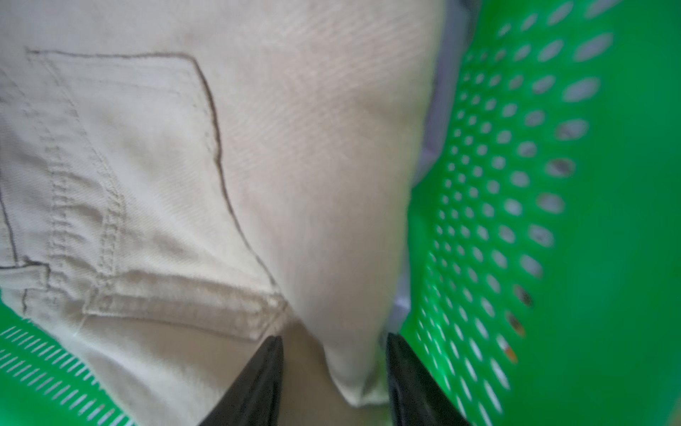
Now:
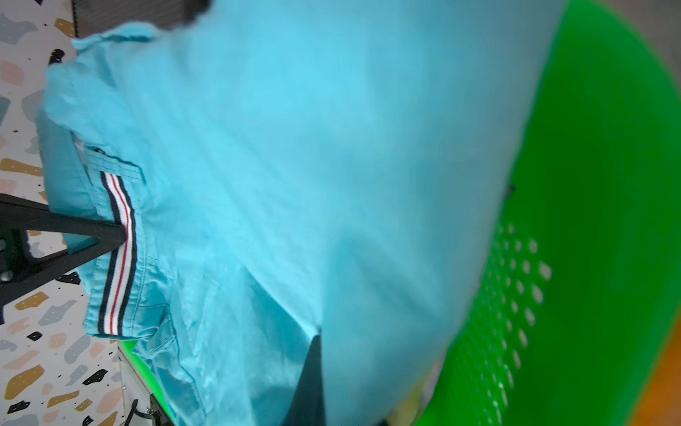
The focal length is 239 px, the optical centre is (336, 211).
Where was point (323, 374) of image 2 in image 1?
moved
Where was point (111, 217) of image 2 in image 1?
out of view
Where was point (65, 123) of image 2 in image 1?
out of view
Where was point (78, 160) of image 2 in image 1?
out of view
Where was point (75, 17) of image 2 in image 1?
out of view
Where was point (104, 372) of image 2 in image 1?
out of view
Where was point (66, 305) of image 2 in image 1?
out of view
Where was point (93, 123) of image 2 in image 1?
out of view
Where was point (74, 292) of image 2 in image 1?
out of view
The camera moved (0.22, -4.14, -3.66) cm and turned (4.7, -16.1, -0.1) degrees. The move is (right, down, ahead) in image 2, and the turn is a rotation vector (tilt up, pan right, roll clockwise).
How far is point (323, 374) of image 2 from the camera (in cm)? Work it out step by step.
Match in image 1: it moved, so can't triangulate
Depth ≈ 7.1 cm
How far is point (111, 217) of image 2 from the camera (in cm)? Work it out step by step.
Match in image 1: out of view, so can't triangulate
Depth ≈ 18.1 cm
